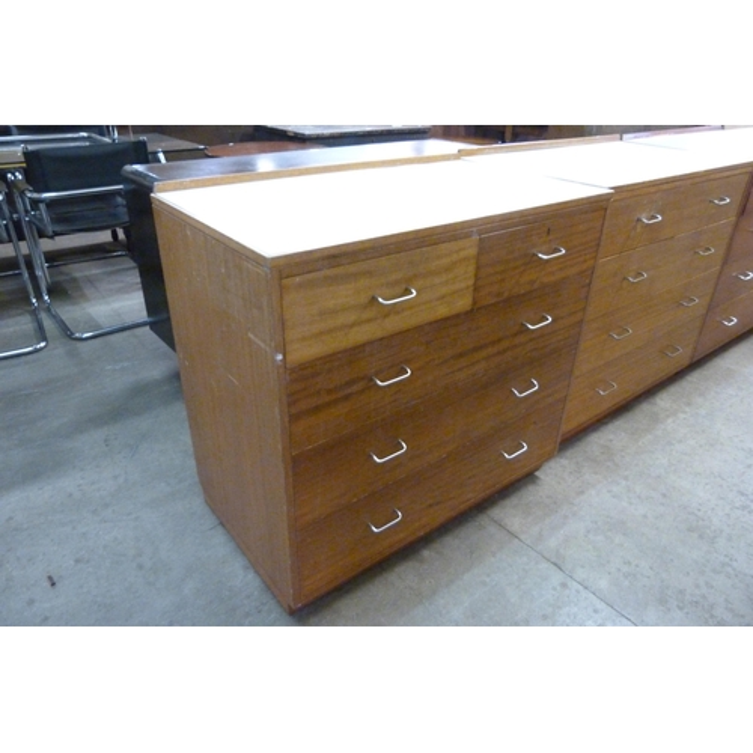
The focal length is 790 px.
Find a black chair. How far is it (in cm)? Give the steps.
Position in the image: (74, 207)
Opposite edges: (64, 332), (80, 146)
Apparent size = √((80 - 64)² + (332 - 146)²) = 187 px
Physical size ≈ 75.3 cm
Distance = focal length × physical size / apparent size = 790 × 75.3 / 187 = 318.1 cm
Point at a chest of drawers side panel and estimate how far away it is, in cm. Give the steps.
Position in the image: (234, 392)
Opposite edges: (198, 229), (288, 606)
Apparent size = √((288 - 198)² + (606 - 229)²) = 388 px
Physical size ≈ 88.6 cm
Distance = focal length × physical size / apparent size = 790 × 88.6 / 388 = 180.4 cm
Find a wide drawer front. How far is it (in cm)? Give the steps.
Position in the image: (429, 360)
Opposite edges: (291, 414), (583, 303)
Apparent size = √((583 - 291)² + (414 - 303)²) = 312 px
Physical size ≈ 71.4 cm
Distance = focal length × physical size / apparent size = 790 × 71.4 / 312 = 180.8 cm
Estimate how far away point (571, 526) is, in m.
2.292
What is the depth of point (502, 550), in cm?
219.5
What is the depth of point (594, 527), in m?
2.290
